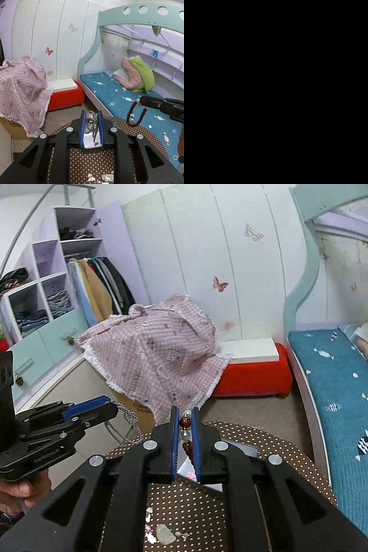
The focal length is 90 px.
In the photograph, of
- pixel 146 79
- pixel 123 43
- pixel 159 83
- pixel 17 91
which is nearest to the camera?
pixel 17 91

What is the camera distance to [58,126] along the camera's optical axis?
105.6cm

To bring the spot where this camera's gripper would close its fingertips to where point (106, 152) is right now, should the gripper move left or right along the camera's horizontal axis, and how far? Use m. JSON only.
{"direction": "right", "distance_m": 0.056}

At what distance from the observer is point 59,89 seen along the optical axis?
3.824 feet

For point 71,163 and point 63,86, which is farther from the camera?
point 63,86

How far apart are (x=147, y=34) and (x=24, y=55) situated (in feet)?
7.352

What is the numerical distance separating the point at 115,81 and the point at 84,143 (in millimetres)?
1383

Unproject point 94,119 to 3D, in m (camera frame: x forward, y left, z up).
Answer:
(0.123, -0.004, -0.040)

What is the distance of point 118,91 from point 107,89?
0.545 feet

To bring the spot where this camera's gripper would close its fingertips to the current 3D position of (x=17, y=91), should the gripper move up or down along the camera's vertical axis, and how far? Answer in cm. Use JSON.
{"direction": "up", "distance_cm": 3.5}

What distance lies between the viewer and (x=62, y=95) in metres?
1.182

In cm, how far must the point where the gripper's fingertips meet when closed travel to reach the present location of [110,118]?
31.1

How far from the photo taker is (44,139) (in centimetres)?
6.0

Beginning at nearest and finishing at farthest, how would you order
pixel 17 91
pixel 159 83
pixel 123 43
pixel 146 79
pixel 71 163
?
pixel 71 163, pixel 17 91, pixel 146 79, pixel 159 83, pixel 123 43

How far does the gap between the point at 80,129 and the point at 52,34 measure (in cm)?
135.5

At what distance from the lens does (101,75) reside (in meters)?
1.626

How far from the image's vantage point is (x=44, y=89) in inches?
41.99

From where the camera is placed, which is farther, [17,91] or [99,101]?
[99,101]

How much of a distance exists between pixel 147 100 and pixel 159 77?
1654 mm

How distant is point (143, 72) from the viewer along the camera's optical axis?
3.772ft

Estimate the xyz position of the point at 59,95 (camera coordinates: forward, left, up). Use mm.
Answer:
(1152, 452, -47)

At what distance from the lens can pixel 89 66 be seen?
1544mm

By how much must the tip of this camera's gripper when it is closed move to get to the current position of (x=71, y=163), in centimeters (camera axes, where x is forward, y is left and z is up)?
(7.9, 6.6, -20.5)

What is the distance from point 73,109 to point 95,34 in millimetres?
1332

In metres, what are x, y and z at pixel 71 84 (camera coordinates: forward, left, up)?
(1.301, 0.317, 0.118)

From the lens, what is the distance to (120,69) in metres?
1.434
